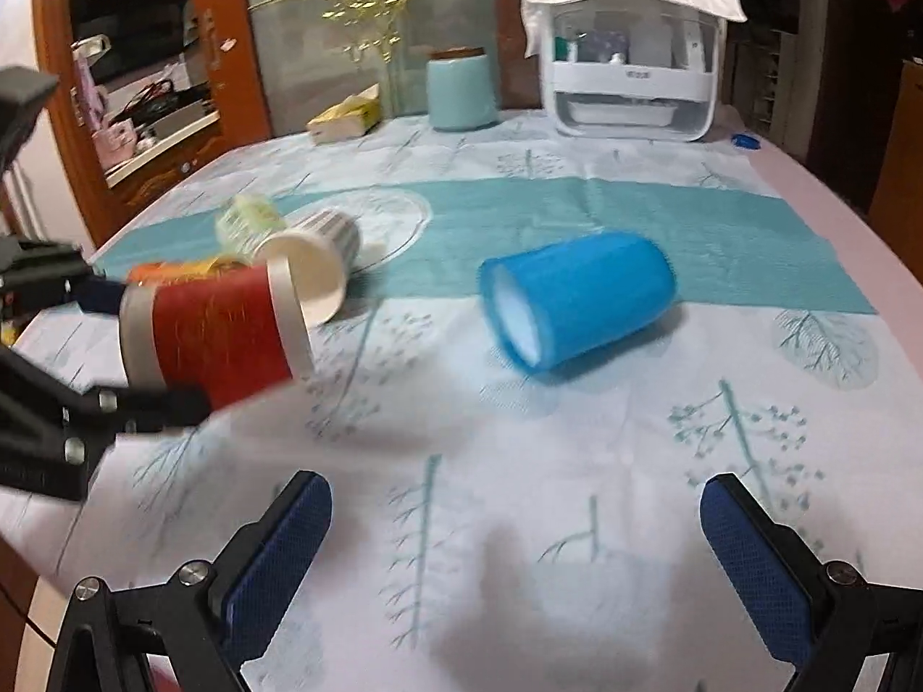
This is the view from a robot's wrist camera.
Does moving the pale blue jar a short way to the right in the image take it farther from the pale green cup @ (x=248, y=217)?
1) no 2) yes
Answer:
2)
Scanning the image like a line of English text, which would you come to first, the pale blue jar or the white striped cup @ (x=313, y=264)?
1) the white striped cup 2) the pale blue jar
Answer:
1)
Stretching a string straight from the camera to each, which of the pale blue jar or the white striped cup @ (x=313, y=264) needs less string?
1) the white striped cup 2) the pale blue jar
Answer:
1)
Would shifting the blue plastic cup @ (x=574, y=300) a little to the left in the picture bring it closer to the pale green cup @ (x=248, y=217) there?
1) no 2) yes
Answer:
2)
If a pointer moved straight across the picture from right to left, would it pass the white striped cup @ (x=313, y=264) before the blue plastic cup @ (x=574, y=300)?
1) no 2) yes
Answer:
1)
